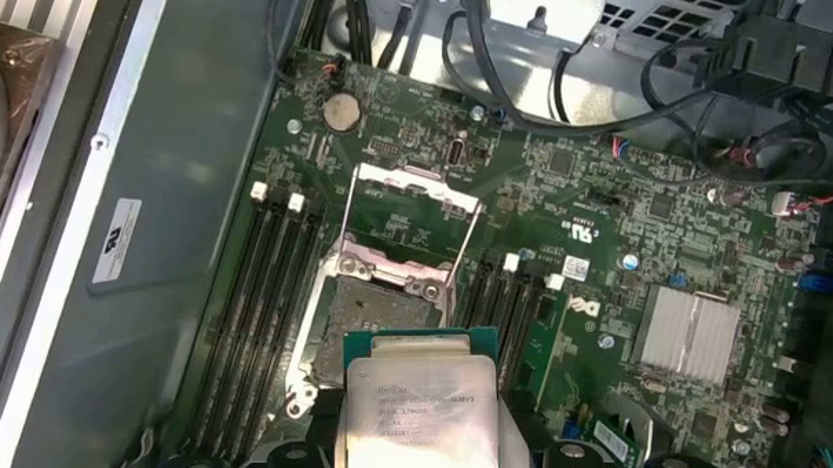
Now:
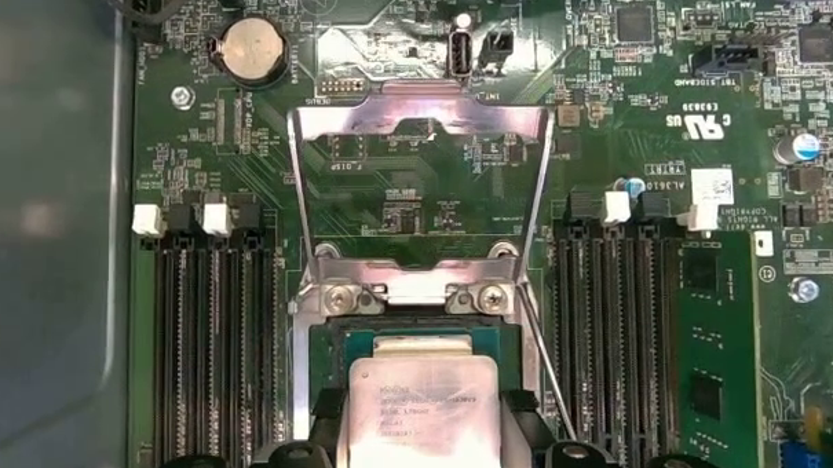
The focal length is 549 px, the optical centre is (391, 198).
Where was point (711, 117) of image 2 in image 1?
[587, 229]
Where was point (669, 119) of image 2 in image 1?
[563, 222]
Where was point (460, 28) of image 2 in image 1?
[459, 138]
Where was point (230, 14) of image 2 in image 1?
[334, 86]
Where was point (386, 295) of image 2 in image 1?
[374, 271]
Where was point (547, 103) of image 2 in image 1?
[497, 193]
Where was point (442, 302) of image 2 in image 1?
[403, 284]
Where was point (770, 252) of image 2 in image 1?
[595, 314]
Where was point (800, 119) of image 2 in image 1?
[637, 245]
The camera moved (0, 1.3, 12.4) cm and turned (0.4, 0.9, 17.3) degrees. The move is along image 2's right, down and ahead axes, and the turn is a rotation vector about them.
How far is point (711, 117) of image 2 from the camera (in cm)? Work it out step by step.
In image 1: (587, 229)
Lens distortion: small
Without the rotation = (587, 229) rotated by (-0.4, -0.9, -17.3) degrees = (578, 175)
Parallax in x = 578 − 711 = -133 px
Pixels from centre = 578 − 391 = 187 px
Depth = (focal length × move right − pixels from centre × move ahead) ÷ parallax = (549 × 0 − 187 × 12.4) ÷ (-133) = (0 − 2318.8) ÷ (-133) = -2318.8 ÷ (-133) = 17.4 cm
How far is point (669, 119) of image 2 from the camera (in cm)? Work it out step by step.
In image 1: (563, 222)
Lens distortion: small
Without the rotation = (563, 222) rotated by (-0.4, -0.9, -17.3) degrees = (554, 175)
Parallax in x = 554 − 669 = -115 px
Pixels from centre = 554 − 391 = 163 px
Depth = (focal length × move right − pixels from centre × move ahead) ÷ parallax = (549 × 0 − 163 × 12.4) ÷ (-115) = (0 − 2021.2) ÷ (-115) = -2021.2 ÷ (-115) = 17.6 cm
